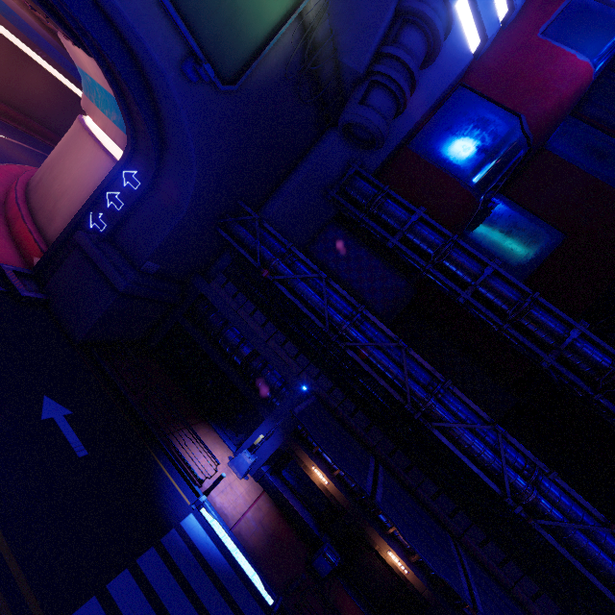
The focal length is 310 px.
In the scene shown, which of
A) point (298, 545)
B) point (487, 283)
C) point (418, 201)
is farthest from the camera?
point (418, 201)

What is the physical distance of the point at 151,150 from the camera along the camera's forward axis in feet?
48.3

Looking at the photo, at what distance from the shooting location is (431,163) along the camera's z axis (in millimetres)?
20281

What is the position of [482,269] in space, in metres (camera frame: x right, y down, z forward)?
(9.73, -2.11, 17.06)

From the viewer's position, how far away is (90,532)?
9.29m

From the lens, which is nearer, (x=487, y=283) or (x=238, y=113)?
(x=238, y=113)

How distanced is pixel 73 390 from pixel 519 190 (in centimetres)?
3345

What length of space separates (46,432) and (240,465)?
8433 mm

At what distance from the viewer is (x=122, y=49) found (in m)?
11.2

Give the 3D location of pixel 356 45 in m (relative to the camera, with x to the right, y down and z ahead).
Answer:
(2.30, -12.41, 14.58)

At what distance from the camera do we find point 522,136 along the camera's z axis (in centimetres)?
1955

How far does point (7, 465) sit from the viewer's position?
914 cm

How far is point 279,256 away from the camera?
56.3 ft

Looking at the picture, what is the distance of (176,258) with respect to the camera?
55.1 ft

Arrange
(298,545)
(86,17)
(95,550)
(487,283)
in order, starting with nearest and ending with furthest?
(95,550), (86,17), (298,545), (487,283)

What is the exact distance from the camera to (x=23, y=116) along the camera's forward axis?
1545 inches

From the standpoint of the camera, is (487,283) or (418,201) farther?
(418,201)

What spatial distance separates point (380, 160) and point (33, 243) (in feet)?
70.4

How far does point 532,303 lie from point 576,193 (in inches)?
628

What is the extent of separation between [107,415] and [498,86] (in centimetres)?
2894

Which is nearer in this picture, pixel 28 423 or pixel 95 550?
pixel 95 550

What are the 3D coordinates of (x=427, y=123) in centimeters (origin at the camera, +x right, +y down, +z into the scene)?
(815, -1253, 2094)

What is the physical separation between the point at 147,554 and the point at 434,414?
38.6 feet
